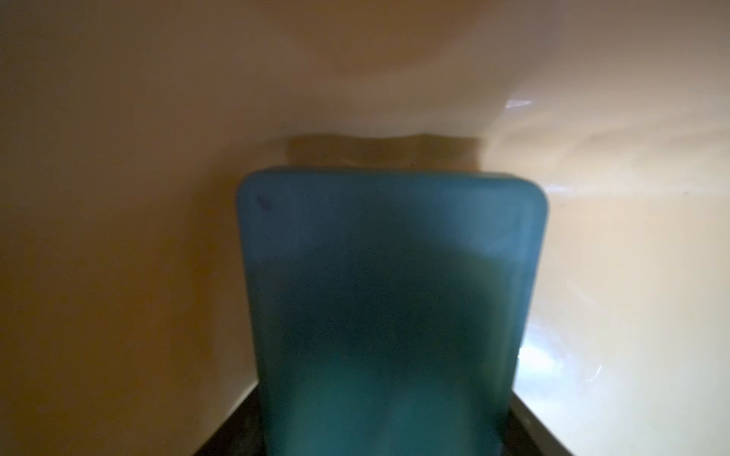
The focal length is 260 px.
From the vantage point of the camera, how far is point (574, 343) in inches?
3.84

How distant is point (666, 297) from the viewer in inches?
3.55

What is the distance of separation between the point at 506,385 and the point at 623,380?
0.078 m

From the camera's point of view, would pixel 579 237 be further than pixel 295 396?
Yes

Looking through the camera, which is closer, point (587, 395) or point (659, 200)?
point (659, 200)

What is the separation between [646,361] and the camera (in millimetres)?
98

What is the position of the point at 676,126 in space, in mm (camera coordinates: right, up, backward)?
(89, 29, -75)

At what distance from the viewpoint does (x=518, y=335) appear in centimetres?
6.1

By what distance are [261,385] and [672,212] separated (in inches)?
5.20

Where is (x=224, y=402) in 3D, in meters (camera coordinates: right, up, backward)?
(-0.063, -0.069, -0.109)

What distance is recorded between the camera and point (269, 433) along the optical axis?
0.069 meters

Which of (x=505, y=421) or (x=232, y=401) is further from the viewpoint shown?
(x=232, y=401)

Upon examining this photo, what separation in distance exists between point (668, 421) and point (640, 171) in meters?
0.104

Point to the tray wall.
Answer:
[118,198]

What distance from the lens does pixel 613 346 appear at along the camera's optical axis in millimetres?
97

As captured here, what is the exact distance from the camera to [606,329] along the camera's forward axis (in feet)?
0.312

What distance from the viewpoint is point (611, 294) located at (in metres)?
0.091
